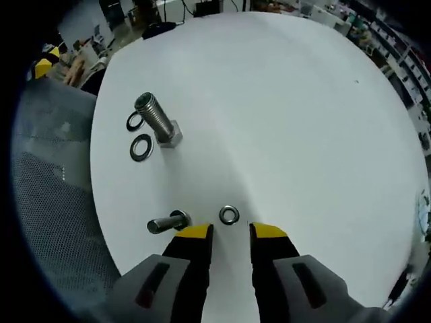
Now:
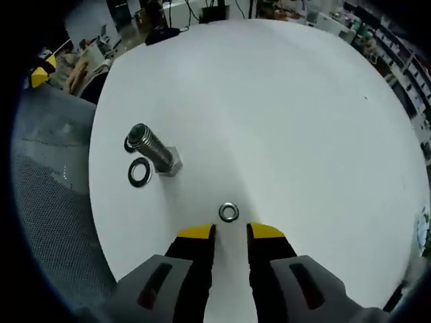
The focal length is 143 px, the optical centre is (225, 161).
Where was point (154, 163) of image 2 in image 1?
[156, 133]
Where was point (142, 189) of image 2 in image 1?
[143, 163]
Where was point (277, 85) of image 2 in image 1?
[269, 68]
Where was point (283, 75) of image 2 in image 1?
[274, 60]
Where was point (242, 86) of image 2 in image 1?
[236, 69]
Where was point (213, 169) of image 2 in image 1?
[211, 139]
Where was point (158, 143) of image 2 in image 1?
[161, 111]
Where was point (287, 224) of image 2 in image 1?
[286, 190]
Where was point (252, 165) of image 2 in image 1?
[248, 135]
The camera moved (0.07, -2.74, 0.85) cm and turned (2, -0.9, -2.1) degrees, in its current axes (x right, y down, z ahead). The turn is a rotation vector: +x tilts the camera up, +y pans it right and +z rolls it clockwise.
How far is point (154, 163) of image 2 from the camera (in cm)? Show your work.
Match in image 1: (156, 133)
Lens distortion: too large to triangulate
Estimated depth ≈ 12.0 cm
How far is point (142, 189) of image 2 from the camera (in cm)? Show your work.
Match in image 1: (143, 163)
Lens distortion: too large to triangulate
Estimated depth ≈ 14.0 cm
